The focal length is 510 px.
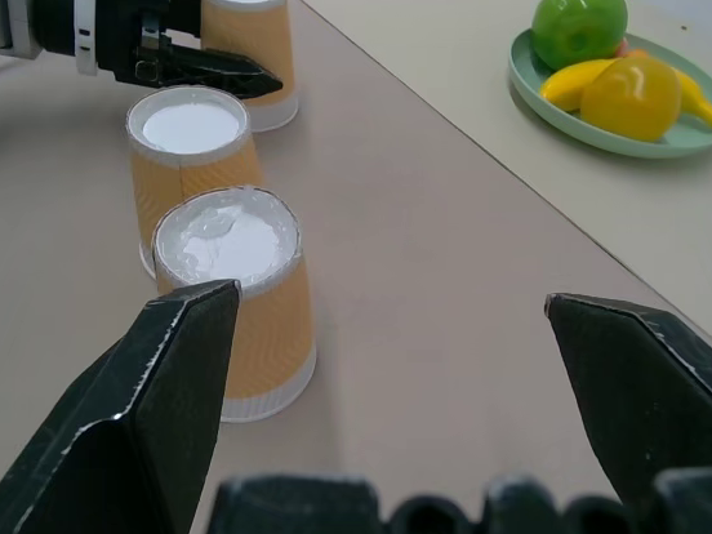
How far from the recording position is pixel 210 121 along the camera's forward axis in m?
0.235

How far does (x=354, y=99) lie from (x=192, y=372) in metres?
0.377

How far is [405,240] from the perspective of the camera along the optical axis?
32.4cm

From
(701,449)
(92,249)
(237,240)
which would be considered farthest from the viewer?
(92,249)

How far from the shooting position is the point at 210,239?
7.15 inches

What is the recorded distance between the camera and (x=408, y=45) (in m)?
0.485

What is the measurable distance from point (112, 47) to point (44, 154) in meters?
0.090

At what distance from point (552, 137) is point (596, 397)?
0.365 metres

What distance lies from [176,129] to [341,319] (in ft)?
0.416

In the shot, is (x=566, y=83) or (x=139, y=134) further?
(x=566, y=83)

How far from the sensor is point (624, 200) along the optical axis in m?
0.366

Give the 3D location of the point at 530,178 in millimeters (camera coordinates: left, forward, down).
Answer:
(-128, 371, -65)

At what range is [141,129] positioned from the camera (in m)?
0.225

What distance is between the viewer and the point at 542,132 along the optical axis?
411 millimetres

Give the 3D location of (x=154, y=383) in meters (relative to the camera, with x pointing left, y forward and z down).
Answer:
(0.025, 0.063, 0.014)

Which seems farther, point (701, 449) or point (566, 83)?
point (566, 83)

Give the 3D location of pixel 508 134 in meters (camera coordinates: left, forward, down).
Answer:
(-0.121, 0.403, -0.105)

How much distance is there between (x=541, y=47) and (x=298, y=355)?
37.2cm

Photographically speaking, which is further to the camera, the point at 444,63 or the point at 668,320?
the point at 444,63

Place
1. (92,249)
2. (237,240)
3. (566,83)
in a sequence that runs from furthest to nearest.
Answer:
1. (566,83)
2. (92,249)
3. (237,240)

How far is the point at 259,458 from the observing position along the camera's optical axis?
0.227 meters

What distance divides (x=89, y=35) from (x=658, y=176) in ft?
1.337

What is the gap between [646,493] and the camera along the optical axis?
0.234 ft
